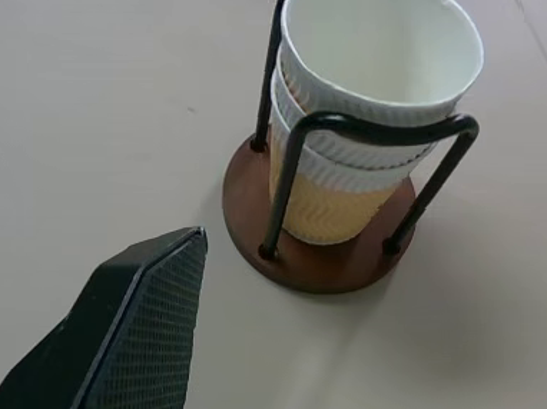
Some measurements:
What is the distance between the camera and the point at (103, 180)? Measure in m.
0.30
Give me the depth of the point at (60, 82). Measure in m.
0.33
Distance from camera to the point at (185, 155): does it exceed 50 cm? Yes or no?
no
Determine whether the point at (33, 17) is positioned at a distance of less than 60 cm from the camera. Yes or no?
yes
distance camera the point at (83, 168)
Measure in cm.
31
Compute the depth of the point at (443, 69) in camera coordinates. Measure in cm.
22
